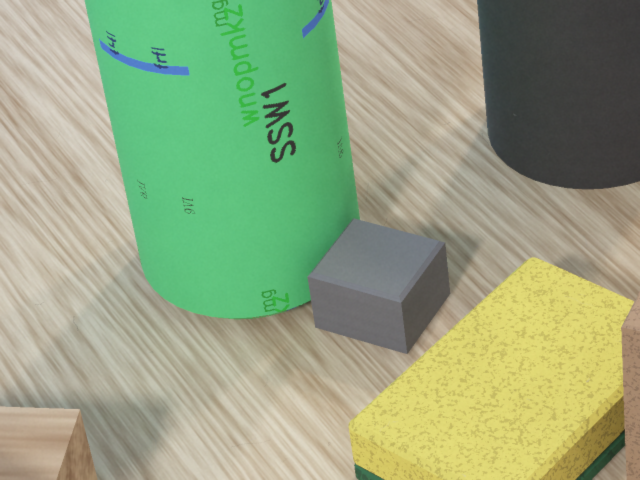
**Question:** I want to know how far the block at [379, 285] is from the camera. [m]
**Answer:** 0.726 m

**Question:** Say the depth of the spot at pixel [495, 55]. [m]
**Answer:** 0.777 m

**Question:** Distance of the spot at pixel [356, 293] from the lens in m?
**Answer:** 0.728 m

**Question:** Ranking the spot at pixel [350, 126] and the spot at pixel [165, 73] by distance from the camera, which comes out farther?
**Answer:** The spot at pixel [350, 126]

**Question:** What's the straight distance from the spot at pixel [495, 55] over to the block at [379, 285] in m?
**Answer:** 0.102 m

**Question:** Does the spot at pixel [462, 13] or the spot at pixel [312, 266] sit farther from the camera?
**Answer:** The spot at pixel [462, 13]

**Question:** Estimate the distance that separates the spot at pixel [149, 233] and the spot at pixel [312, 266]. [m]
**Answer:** 0.055 m

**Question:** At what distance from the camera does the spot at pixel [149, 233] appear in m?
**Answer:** 0.744 m

